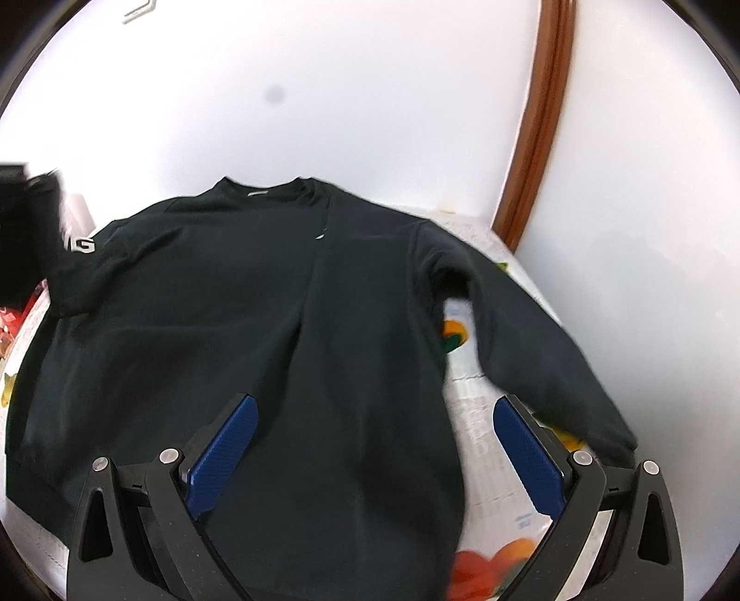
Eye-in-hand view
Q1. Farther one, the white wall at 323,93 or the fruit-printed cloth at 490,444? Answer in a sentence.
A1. I'd go with the white wall.

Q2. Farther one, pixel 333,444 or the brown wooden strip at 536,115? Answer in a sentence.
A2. I'd go with the brown wooden strip at 536,115.

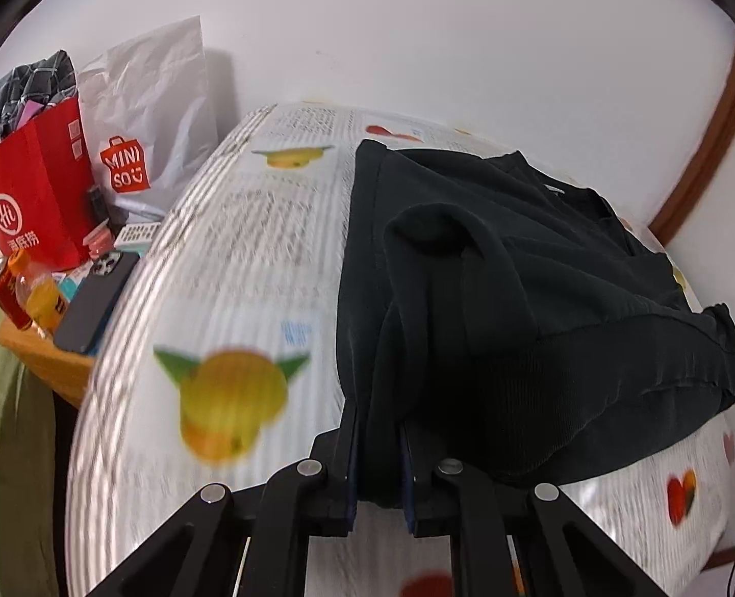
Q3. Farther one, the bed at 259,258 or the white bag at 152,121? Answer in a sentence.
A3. I'd go with the white bag.

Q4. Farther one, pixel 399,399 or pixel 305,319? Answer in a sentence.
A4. I'd go with pixel 305,319.

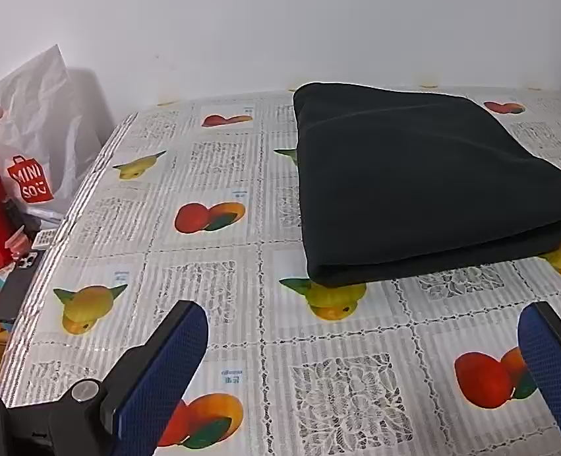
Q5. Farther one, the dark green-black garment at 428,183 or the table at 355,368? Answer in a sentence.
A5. I'd go with the dark green-black garment.

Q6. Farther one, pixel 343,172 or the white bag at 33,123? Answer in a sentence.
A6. I'd go with the white bag at 33,123.

